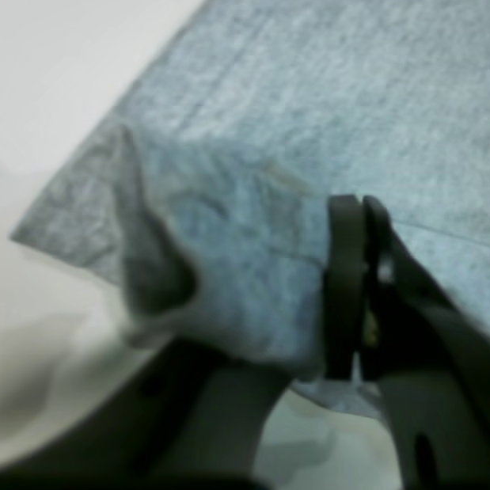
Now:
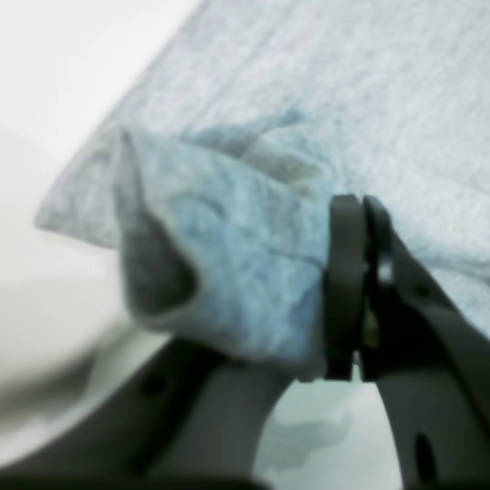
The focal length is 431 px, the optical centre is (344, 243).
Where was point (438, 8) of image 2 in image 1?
[363, 69]
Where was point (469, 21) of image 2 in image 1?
[394, 77]
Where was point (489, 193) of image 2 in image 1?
[431, 227]
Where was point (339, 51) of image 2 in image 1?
[270, 116]
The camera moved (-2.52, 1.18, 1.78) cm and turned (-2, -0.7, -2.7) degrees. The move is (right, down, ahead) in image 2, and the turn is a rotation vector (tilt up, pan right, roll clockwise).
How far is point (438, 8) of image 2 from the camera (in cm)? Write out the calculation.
Match in image 1: (363, 69)
Lens distortion: small
Corrected for the turn = (363, 69) rotated by (2, 0.7, 2.7) degrees = (377, 52)
Parallax in x = 377 - 438 = -61 px
Pixels from centre = 377 - 344 = 33 px
Depth = (focal length * move right - pixels from centre * move ahead) / parallax = (431 * (-2.52) - 33 * 1.78) / (-61) = (-1086.12 - 58.74) / (-61) = -1144.86 / (-61) = 18.8 cm
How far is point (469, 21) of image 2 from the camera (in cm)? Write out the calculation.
Match in image 1: (394, 77)
Lens distortion: small
Corrected for the turn = (394, 77) rotated by (2, 0.7, 2.7) degrees = (408, 62)
Parallax in x = 408 - 469 = -61 px
Pixels from centre = 408 - 344 = 64 px
Depth = (focal length * move right - pixels from centre * move ahead) / parallax = (431 * (-2.52) - 64 * 1.78) / (-61) = (-1086.12 - 113.92) / (-61) = -1200.04 / (-61) = 19.7 cm
